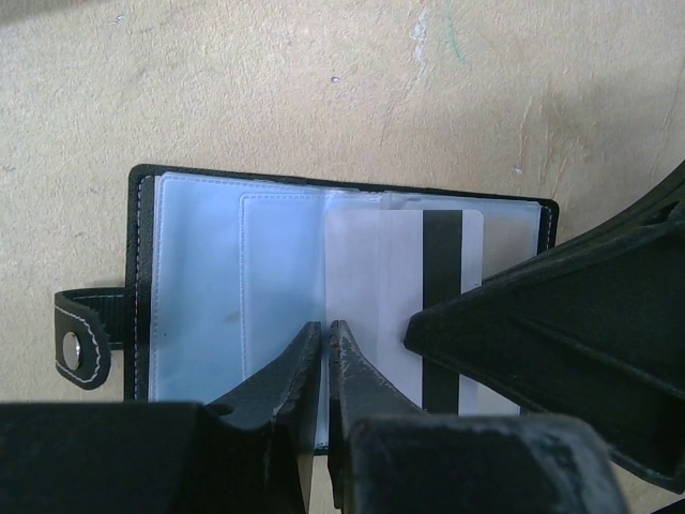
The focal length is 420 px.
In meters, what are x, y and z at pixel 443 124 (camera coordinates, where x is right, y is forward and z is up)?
(0.036, 0.157, 0.051)

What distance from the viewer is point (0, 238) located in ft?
0.429

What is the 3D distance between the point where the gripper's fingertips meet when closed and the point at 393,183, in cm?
6.0

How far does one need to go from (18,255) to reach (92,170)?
0.036 metres

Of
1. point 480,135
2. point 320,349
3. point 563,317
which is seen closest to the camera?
point 563,317

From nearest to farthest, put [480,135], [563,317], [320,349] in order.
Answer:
[563,317] → [320,349] → [480,135]

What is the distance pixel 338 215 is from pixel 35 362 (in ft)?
0.370

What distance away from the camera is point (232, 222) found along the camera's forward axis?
139 mm

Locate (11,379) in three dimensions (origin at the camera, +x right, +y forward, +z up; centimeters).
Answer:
(-11.1, 13.6, -3.9)

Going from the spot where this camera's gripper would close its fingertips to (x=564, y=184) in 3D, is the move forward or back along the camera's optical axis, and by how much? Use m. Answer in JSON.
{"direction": "forward", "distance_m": 0.022}

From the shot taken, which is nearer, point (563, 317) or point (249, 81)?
point (563, 317)

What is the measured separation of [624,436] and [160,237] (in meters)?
0.148

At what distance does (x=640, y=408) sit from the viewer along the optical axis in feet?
0.363

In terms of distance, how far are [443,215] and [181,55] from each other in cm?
10.5

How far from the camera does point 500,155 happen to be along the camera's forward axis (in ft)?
0.536

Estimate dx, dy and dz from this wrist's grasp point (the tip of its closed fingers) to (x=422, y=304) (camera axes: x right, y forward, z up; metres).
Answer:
(0.035, 0.004, 0.009)

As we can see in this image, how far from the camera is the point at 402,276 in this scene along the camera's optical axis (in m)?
0.151

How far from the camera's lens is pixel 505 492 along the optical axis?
0.095ft

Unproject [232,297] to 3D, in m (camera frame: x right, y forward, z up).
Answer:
(-0.039, 0.140, -0.012)

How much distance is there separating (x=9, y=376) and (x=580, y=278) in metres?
0.180

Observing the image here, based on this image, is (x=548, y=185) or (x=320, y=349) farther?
(x=548, y=185)

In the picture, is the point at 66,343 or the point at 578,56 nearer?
the point at 66,343

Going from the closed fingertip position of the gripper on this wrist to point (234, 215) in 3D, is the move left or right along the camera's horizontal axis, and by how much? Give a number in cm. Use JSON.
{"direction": "left", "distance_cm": 2.9}

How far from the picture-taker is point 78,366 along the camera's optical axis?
0.112m

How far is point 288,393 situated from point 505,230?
0.376ft

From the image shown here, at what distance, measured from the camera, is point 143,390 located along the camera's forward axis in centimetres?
13.8

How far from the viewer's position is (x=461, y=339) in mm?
133
